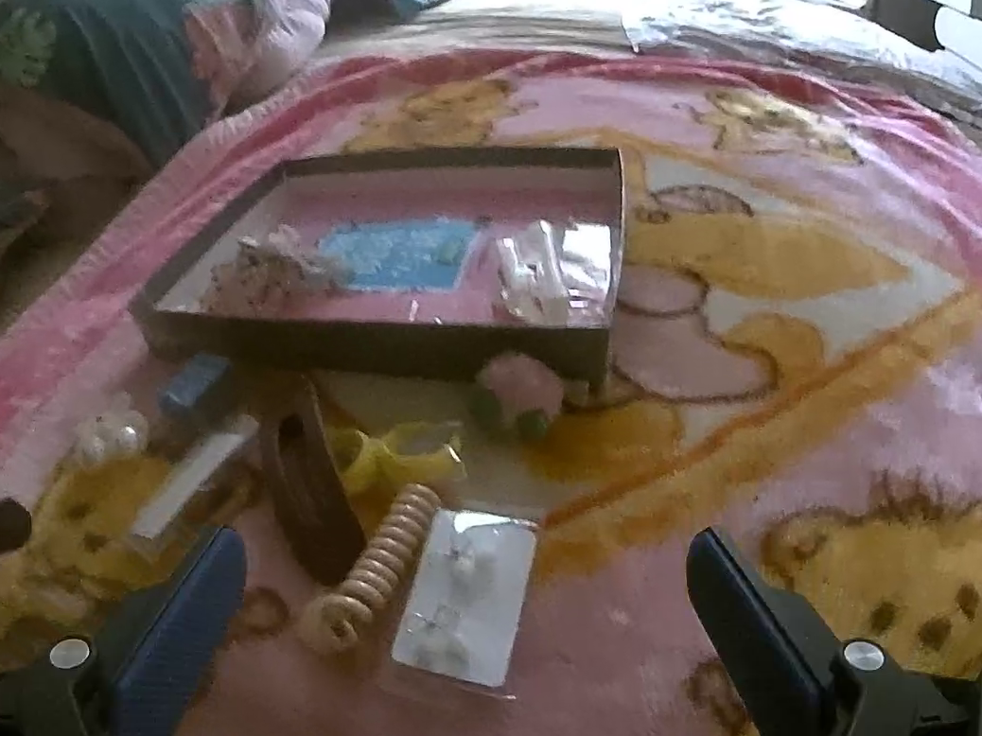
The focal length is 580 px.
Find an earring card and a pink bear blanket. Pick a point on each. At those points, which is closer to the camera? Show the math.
Earring card: at (466, 596), depth ≈ 19.8 cm
Pink bear blanket: at (897, 416), depth ≈ 24.3 cm
Depths: 19.8 < 24.3
Answer: earring card
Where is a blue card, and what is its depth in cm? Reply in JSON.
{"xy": [395, 254], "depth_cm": 39.3}
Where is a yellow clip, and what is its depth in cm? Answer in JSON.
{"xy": [395, 459], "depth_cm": 24.5}
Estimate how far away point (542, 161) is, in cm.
43.5
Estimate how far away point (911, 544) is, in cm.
19.0
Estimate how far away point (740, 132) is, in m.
0.511
